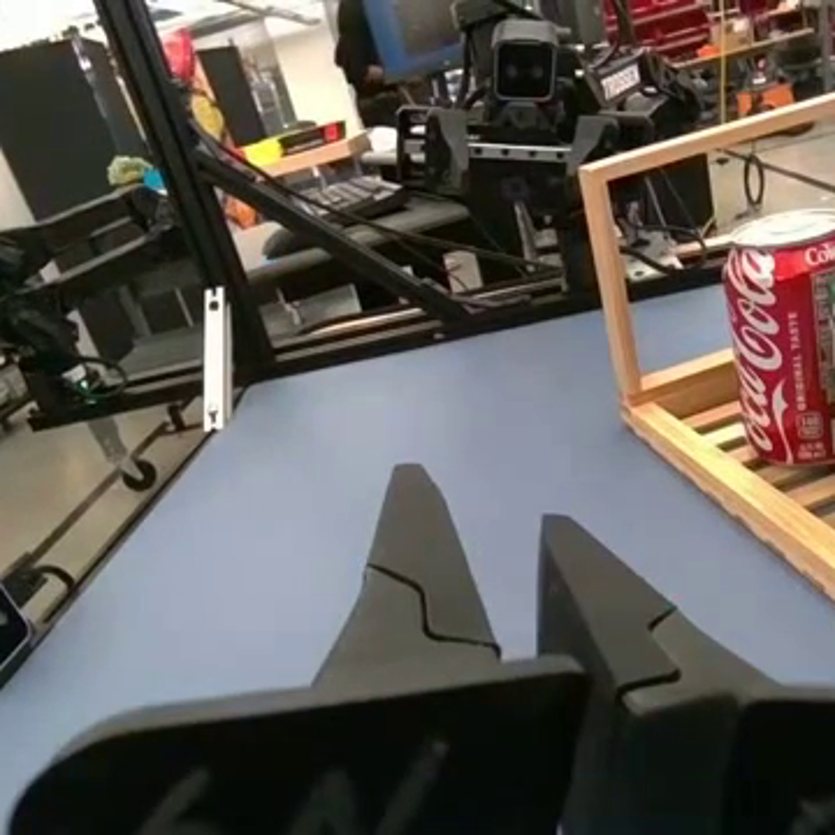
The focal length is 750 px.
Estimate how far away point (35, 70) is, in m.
4.183
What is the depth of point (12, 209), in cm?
422.9
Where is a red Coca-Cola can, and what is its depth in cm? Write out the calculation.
Pixel: (780, 258)
Edges: (778, 462), (789, 211)
Apparent size = sqrt((789 - 778)**2 + (462 - 211)**2) = 251 px
Actual size ~ 13.3 cm
Depth = focal length * actual size / apparent size = 750 * 13.3 / 251 = 39.7 cm
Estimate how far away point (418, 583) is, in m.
0.086
